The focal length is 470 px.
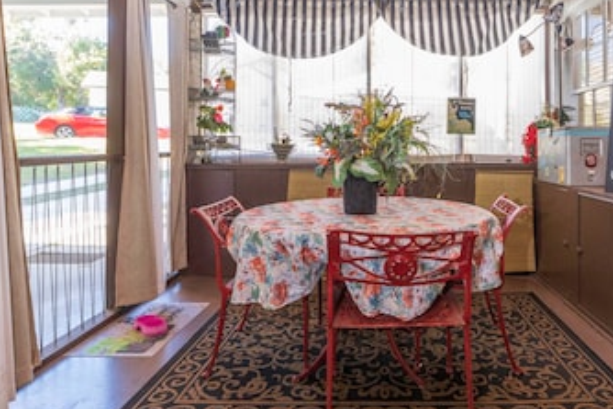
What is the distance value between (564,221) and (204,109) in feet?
10.4

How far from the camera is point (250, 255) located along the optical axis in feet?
7.14

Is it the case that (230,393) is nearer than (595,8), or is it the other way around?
(230,393)

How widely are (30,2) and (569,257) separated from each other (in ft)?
18.0

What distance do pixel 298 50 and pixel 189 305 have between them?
2.41 metres

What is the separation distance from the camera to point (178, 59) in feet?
13.4

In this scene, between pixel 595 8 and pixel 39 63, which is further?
pixel 39 63

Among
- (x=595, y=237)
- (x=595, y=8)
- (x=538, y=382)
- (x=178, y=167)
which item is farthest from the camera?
(x=178, y=167)

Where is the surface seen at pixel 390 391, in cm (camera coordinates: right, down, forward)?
(41, 86, 233)

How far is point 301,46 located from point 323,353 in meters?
2.93

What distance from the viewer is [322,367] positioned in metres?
2.59

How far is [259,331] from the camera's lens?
10.4 feet

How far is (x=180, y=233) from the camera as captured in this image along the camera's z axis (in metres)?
4.28

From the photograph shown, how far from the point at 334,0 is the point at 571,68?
2291 millimetres

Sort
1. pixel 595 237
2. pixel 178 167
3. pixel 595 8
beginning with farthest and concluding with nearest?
pixel 178 167, pixel 595 8, pixel 595 237

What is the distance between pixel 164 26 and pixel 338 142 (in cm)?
274

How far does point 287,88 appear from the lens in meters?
4.64

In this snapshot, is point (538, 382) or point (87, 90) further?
point (87, 90)

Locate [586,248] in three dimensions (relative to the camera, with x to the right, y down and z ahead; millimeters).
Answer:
(1793, 285, 2831)

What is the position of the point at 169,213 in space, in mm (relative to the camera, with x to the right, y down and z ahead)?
(-1084, 37, 4210)

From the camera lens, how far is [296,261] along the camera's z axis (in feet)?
6.96

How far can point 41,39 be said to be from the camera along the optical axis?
16.1ft

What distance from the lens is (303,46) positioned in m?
4.44
